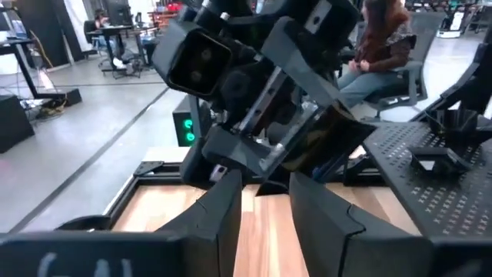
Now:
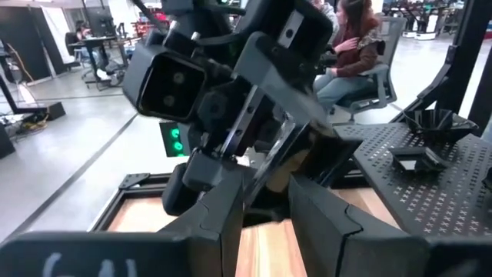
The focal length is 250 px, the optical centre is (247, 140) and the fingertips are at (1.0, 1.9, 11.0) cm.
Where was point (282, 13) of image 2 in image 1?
[311, 3]
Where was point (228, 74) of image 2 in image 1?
[253, 55]
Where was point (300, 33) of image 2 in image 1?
[326, 21]
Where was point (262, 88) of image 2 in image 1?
[286, 70]
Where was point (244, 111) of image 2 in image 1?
[264, 92]
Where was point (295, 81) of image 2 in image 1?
[318, 67]
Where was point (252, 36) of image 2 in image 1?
[280, 20]
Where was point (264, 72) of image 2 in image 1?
[288, 55]
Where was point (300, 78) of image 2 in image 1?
[322, 64]
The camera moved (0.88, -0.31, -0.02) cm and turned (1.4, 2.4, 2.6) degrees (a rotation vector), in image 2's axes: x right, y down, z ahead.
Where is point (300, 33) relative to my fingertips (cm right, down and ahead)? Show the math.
In image 1: (326, 21)
Lens distortion: small
With the camera's turn undone = (326, 21) rotated by (-1.4, -2.4, -2.6) degrees = (309, 27)
Disparity in x = 309 − 300 = 9 px, too small to triangulate
Estimated depth ≈ 18.5 cm
Right of the camera = (x − centre x) × depth ÷ focal length = (300 − 247) × 18.5 ÷ 250 = 3.9 cm
Down from the camera = (y − centre y) × depth ÷ focal length = (33 − 140) × 18.5 ÷ 250 = -7.9 cm
From the fingertips = (right, down, depth) − fingertips = (3.9, -7.9, 18.5) − (1.0, 1.9, 11.0) = (2.9, -9.8, 7.5) cm
Between the fingers? no
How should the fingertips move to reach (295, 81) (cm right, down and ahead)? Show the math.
In image 1: (318, 67)
Lens distortion: small, but the parallax is too slight for a reliable depth
Estimated depth ≈ 17.0 cm
Right of the camera = (x − centre x) × depth ÷ focal length = (295 − 247) × 17.0 ÷ 250 = 3.3 cm
Down from the camera = (y − centre y) × depth ÷ focal length = (81 − 140) × 17.0 ÷ 250 = -4.0 cm
From the fingertips = (right, down, depth) − fingertips = (3.3, -4.0, 17.0) − (1.0, 1.9, 11.0) = (2.3, -5.9, 6.0) cm
Between the fingers? no
